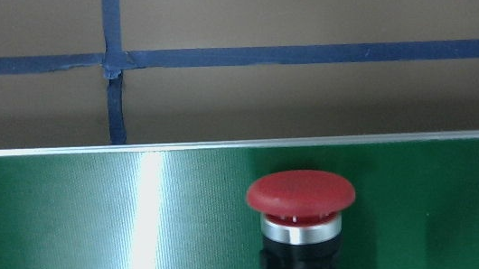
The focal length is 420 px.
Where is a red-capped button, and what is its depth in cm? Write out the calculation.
Location: (296, 192)
Endpoints: (247, 193), (354, 193)
Apparent size = 354 - 247 = 107 px
Physical size ≈ 4.3 cm
Distance = focal length × physical size / apparent size = 420 × 4.3 / 107 = 16.9 cm
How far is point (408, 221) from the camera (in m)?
0.177
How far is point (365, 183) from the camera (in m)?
0.176
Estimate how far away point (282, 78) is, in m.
0.240
